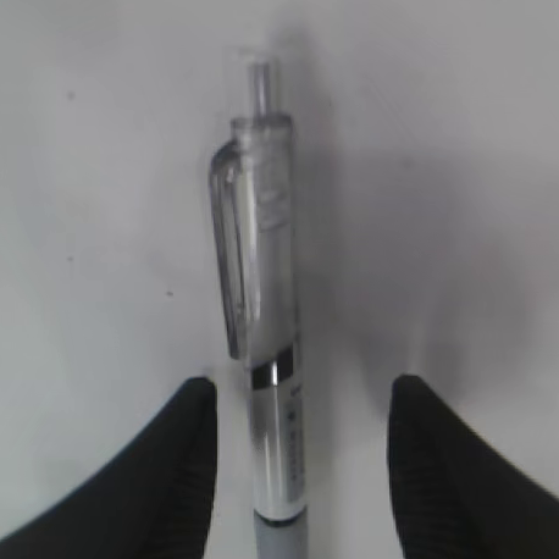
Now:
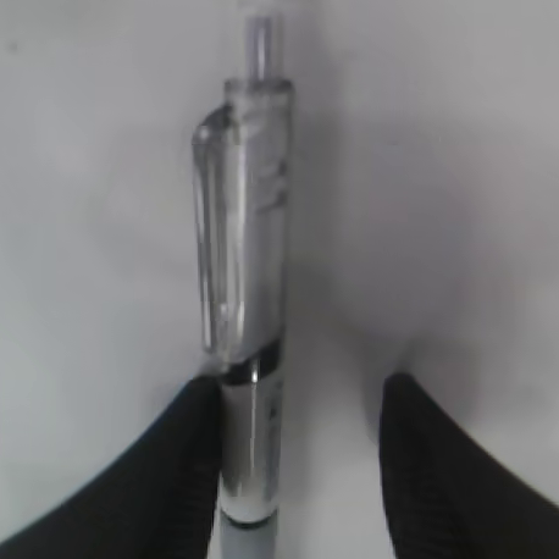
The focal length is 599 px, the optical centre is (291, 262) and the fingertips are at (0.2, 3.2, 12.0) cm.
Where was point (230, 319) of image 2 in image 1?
[248, 328]
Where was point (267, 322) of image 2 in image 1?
[283, 330]
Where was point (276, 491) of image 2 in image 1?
[302, 490]
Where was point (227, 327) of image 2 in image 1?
[246, 336]
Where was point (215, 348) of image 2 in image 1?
[238, 355]
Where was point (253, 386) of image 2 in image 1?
[274, 389]
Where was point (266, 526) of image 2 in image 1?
[296, 524]
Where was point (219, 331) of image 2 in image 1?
[239, 340]
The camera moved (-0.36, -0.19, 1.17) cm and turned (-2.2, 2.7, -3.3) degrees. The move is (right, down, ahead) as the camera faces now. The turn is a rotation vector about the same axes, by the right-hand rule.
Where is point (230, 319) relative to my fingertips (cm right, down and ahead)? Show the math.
Match in image 1: (248, 328)
Lens distortion: small
With the camera's turn undone = (248, 328) rotated by (2.2, -2.7, 3.3) degrees = (217, 302)
Shift in y = 302 - 319 = -17 px
Pixels from centre = 302 - 262 = 40 px
Depth = (focal length * move down - pixels from centre * move ahead) / shift = (599 * (-0.19) - 40 * 1.17) / (-17) = (-113.81 - 46.8) / (-17) = -160.61 / (-17) = 9.4 cm
Right of the camera = (x - centre x) * depth / focal length = (230 - 291) * 9.4 / 599 = -1.0 cm
Down from the camera = (y - centre y) * depth / focal length = (319 - 262) * 9.4 / 599 = 0.9 cm
Offset = (right, down, depth) - fingertips = (-1.0, 0.9, 9.4) - (0.2, 3.2, 12.0) = (-1.2, -2.3, -2.6) cm
If I closed now, would that point be between the fingertips? no
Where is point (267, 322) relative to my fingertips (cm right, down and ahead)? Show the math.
Match in image 1: (283, 330)
Lens distortion: small
With the camera's turn undone = (283, 330) rotated by (2.2, -2.7, 3.3) degrees = (252, 306)
Shift in y = 306 - 322 = -16 px
Pixels from centre = 306 - 262 = 44 px
Depth = (focal length * move down - pixels from centre * move ahead) / shift = (599 * (-0.19) - 44 * 1.17) / (-16) = (-113.81 - 51.48) / (-16) = -165.29 / (-16) = 10.3 cm
Right of the camera = (x - centre x) * depth / focal length = (267 - 291) * 10.3 / 599 = -0.4 cm
Down from the camera = (y - centre y) * depth / focal length = (322 - 262) * 10.3 / 599 = 1.0 cm
Offset = (right, down, depth) - fingertips = (-0.4, 1.0, 10.3) - (0.2, 3.2, 12.0) = (-0.6, -2.2, -1.7) cm
If I closed now, would that point be between the fingertips? no
